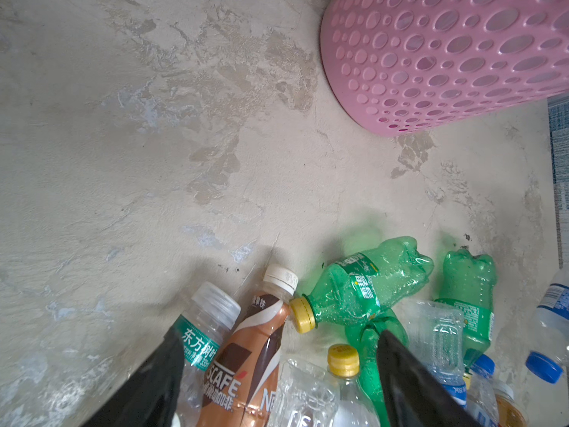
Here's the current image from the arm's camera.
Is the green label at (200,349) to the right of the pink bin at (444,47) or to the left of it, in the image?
left
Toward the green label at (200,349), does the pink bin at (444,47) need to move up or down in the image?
down
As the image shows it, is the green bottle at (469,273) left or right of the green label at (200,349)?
right
